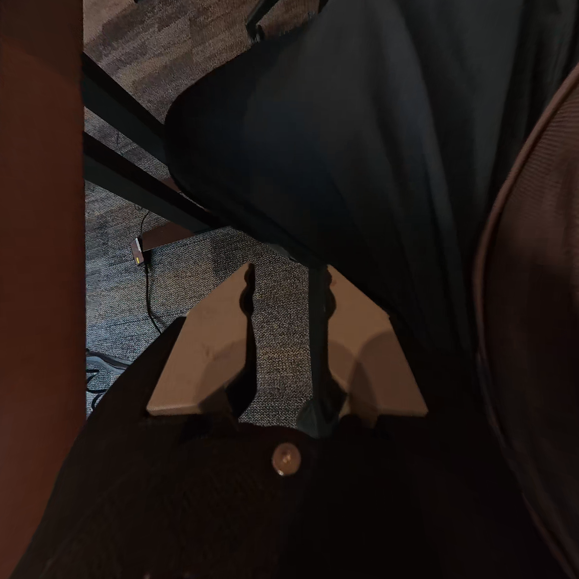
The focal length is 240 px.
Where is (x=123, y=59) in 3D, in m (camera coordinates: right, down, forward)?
(-0.764, -1.058, 1.118)

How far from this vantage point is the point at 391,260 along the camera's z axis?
5.36 inches

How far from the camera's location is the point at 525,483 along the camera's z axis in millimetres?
101

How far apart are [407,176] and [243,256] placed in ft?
2.414

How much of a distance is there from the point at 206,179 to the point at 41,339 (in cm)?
13.6

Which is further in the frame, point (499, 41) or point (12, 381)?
point (499, 41)

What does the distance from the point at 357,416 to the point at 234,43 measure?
1318mm

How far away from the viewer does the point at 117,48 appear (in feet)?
3.739

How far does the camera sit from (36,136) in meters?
0.102

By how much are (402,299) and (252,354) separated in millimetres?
97

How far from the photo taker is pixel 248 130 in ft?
0.521

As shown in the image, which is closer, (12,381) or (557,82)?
(12,381)

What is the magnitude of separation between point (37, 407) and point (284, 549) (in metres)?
0.101

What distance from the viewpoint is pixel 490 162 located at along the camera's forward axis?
4.46 inches

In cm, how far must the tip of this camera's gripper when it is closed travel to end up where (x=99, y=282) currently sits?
119.9

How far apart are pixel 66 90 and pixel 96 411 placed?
0.150 m

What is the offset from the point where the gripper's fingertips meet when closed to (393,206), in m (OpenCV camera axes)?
(0.056, -0.030, -0.021)

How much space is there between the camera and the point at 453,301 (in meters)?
0.121

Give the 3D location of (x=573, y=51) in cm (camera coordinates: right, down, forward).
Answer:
(12.9, -10.9, 11.1)

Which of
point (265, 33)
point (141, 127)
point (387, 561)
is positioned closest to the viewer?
point (387, 561)

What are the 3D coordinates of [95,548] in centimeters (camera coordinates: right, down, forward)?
(-3.1, 4.2, 3.9)

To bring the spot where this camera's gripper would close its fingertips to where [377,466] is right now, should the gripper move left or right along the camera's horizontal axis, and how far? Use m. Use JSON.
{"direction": "right", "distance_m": 0.018}

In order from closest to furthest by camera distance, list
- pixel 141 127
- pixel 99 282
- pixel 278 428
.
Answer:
1. pixel 278 428
2. pixel 141 127
3. pixel 99 282

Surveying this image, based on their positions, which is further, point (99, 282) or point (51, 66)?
point (99, 282)

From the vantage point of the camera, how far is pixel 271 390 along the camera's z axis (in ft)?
2.459

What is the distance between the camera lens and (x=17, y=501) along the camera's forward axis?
0.079 metres

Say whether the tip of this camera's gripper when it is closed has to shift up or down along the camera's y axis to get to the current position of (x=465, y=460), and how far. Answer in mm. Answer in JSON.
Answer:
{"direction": "down", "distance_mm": 52}
